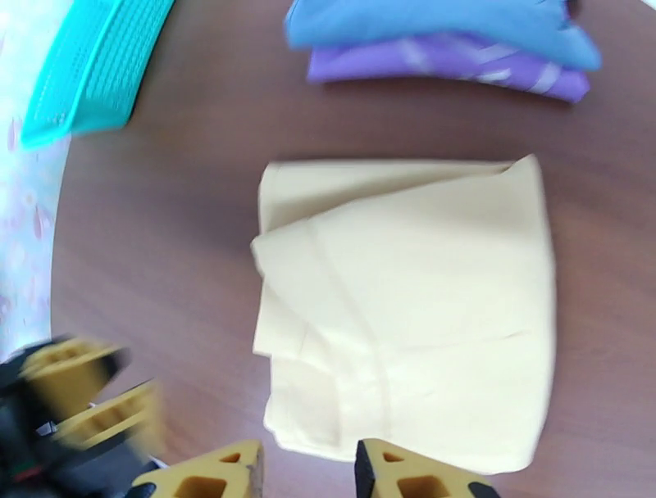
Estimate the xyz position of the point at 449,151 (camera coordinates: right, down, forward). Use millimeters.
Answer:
(94, -88, 228)

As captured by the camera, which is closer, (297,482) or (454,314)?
(454,314)

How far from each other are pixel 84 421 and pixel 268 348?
0.593 feet

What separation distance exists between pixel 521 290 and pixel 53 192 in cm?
71.9

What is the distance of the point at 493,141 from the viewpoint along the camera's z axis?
0.704 ft

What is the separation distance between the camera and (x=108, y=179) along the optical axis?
0.381 metres

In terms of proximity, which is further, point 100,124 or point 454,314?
point 100,124

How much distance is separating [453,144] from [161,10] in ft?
1.362

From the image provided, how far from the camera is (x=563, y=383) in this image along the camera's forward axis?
200 mm

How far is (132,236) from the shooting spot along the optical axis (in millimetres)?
360

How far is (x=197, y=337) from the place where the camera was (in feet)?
1.068

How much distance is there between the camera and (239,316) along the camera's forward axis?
30.4 centimetres

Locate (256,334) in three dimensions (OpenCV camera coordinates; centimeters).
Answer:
(-5.5, 5.3, 29.0)

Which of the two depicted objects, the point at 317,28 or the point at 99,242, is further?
the point at 99,242

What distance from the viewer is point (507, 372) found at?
0.194 metres

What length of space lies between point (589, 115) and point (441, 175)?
0.146 metres

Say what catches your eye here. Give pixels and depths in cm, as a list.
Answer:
- yellow garment (410,311): 22.4 cm

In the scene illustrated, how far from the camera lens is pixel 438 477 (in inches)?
2.61
